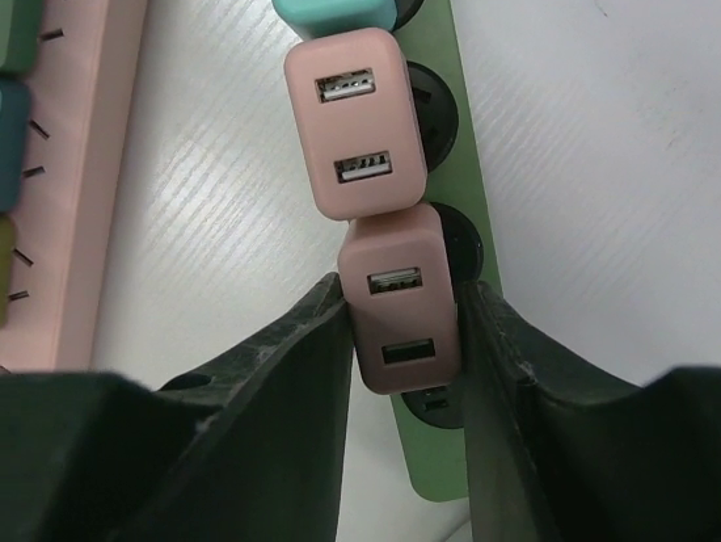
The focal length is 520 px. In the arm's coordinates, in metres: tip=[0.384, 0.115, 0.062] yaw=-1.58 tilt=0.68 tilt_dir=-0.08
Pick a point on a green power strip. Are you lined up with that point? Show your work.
Green power strip: at (435, 450)
Going straight down, the gripper lands at: (407, 287)
Offset right in the image ≈ 0.011 m
Offset up in the image ≈ -0.067 m
Image right, in the arm's axes = (cos(yaw), sin(yaw)) = (cos(-1.58), sin(-1.58)) = (-0.009, -1.000)
Image up, in the arm's axes = (-sin(yaw), cos(yaw)) = (1.000, -0.009)
Move = offset right * image right + offset up * image up = 0.011 * (-0.009, -1.000) + (-0.067) * (1.000, -0.009) = (-0.067, -0.010) m
Goal = tip + move = (0.384, 0.115) + (-0.067, -0.010) = (0.317, 0.105) m
Length of the move = sqrt((-0.067)^2 + (-0.010)^2) = 0.068 m
Lined up (within 0.02 m)? 0.068 >= 0.02, so no
